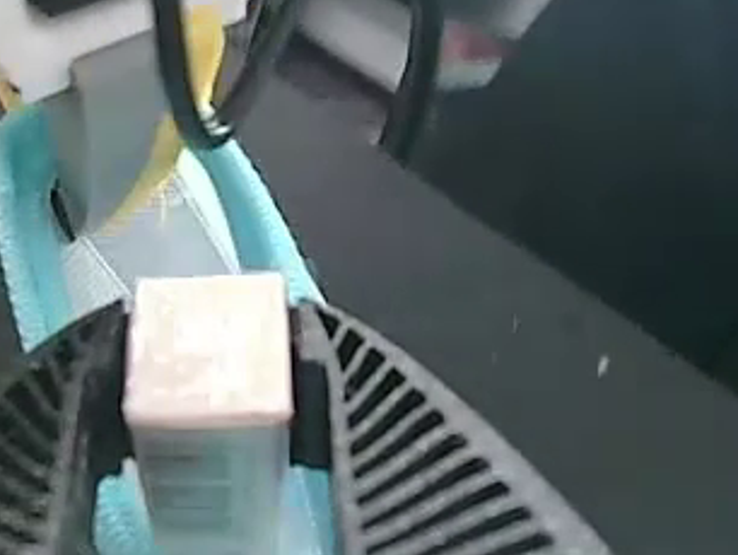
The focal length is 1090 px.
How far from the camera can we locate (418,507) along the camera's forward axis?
9.7cm

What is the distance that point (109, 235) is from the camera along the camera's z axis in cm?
20.8

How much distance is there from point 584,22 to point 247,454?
679 millimetres

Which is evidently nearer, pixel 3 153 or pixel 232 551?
pixel 232 551

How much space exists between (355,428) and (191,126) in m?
0.06

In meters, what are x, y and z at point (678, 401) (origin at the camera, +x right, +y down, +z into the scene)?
(0.123, 0.048, 0.461)

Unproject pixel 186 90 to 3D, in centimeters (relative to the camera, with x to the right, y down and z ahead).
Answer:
(-2.4, -2.4, 14.0)

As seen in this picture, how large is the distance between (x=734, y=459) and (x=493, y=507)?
1.212ft

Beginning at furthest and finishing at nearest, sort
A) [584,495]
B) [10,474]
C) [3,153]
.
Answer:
[584,495] > [3,153] > [10,474]

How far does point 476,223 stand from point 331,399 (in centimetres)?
42.4

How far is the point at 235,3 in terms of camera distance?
162 millimetres

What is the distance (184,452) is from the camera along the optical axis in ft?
0.40

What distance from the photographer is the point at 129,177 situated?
18.7 centimetres

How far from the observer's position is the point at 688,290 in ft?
2.51

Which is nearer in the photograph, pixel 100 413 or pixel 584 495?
pixel 100 413

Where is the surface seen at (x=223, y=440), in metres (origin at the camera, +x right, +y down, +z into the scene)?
(-0.016, 0.017, 0.119)

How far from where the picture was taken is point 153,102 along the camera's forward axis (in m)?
0.17

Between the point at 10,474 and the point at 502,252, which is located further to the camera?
the point at 502,252

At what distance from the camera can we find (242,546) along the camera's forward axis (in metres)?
0.14

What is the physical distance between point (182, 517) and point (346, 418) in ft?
0.11

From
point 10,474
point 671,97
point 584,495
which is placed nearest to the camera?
point 10,474

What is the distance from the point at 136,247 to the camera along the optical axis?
8.32 inches
